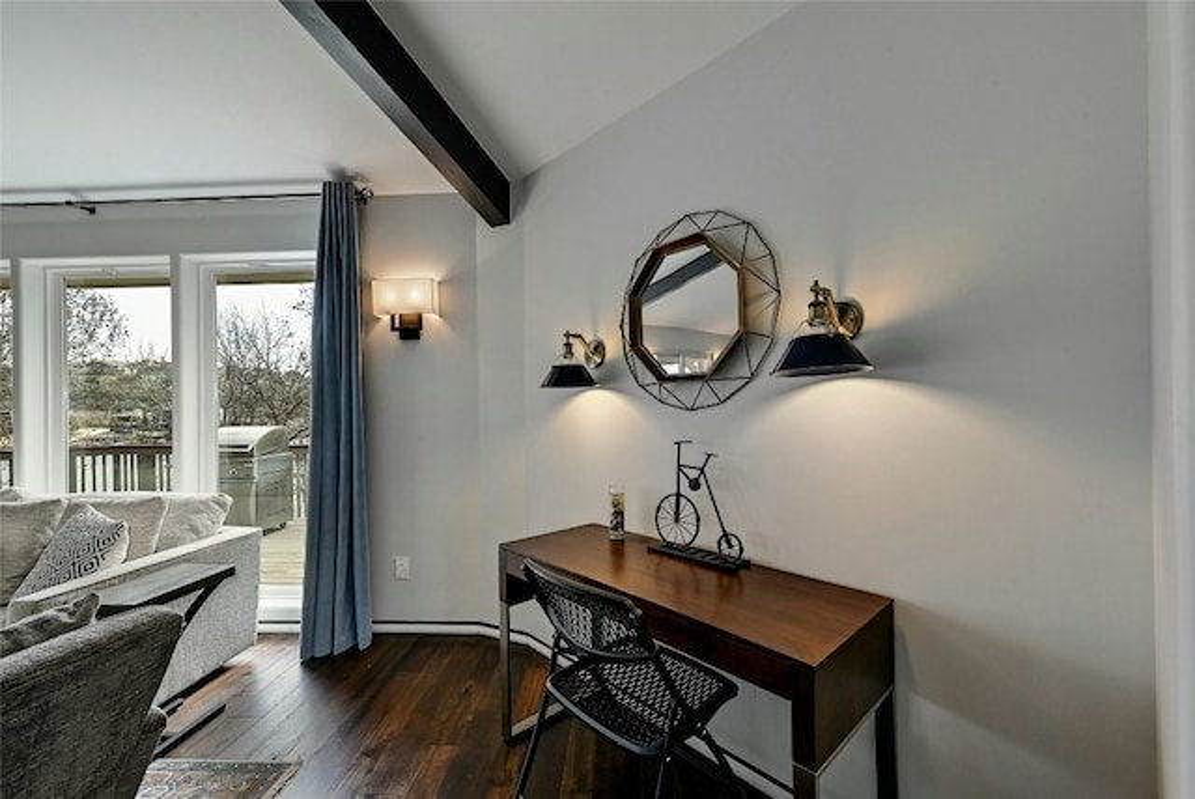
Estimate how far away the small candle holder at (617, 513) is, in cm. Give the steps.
Edges: (617, 485), (616, 541)
Actual span ≈ 22.1 cm
Span in pixels = sqrt((617 - 616)^2 + (541 - 485)^2) = 56 px
Focal length ≈ 500 px
Depth = focal length * actual span / span in pixels = 500 * 22.1 / 56 = 197.3 cm
